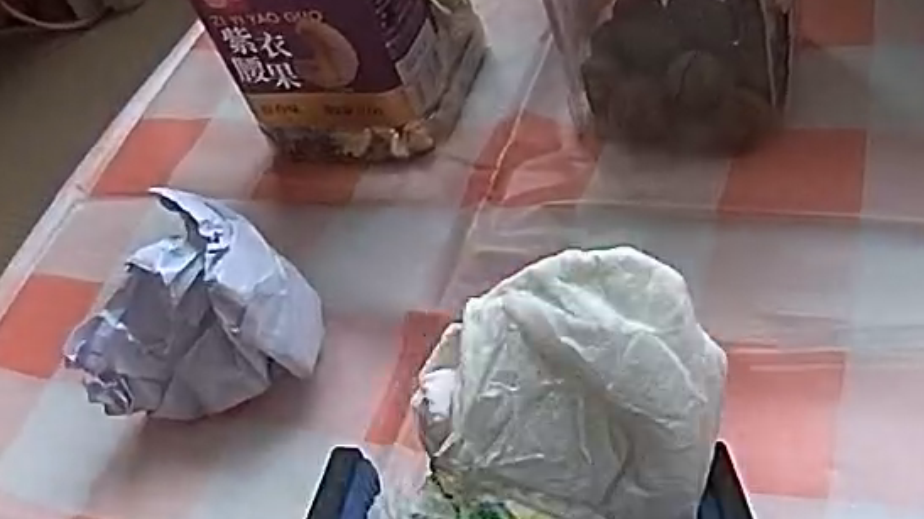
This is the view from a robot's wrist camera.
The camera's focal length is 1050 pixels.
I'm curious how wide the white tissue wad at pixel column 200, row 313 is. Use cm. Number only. 7.0
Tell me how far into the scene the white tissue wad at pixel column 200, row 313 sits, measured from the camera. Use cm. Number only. 36.4
